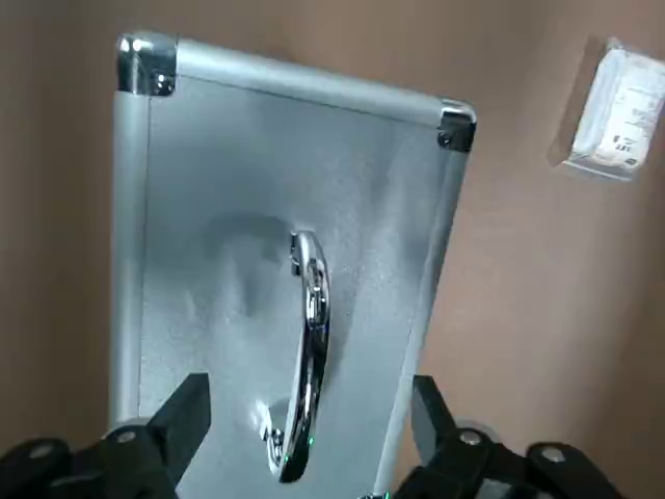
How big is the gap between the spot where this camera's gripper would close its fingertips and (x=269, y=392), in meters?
0.045

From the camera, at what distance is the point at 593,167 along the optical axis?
15.62 inches

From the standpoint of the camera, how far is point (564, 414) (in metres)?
0.492

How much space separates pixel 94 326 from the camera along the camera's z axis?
1.050 feet

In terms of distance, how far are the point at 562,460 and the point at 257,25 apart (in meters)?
0.311

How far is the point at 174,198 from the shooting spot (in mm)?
157

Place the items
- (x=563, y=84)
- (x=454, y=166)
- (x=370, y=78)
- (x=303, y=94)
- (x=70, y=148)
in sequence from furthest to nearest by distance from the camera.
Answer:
(x=563, y=84) → (x=370, y=78) → (x=70, y=148) → (x=454, y=166) → (x=303, y=94)

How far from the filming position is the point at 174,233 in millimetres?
161

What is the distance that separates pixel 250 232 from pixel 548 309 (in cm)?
38.6

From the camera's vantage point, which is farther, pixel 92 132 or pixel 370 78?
pixel 370 78

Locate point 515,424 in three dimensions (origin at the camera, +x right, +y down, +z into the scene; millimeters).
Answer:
(216, 202, 476)

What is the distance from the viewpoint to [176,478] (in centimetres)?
11.4

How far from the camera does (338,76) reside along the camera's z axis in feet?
0.536

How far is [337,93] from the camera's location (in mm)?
161

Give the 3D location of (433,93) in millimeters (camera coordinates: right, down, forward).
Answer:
(84, -136, 337)

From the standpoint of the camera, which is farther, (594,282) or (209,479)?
(594,282)

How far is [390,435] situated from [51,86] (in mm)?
310

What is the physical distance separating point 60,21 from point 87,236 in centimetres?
14.4

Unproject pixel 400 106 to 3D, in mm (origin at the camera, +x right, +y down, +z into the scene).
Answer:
(28, -63, 170)

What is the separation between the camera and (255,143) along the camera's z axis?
0.522 ft

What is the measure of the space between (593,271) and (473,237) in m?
0.163

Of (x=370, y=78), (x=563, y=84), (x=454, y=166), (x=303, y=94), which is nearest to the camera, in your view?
(x=303, y=94)

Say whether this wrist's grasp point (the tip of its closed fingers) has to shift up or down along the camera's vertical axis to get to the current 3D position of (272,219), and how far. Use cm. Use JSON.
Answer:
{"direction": "up", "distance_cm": 6.6}

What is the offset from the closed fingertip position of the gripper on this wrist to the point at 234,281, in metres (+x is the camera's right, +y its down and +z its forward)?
(-0.035, -0.040, 0.017)

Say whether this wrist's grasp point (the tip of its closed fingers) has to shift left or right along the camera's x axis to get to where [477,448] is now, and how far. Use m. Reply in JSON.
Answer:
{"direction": "right", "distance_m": 0.042}

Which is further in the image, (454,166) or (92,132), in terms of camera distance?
(92,132)

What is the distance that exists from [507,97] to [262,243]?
0.294 meters
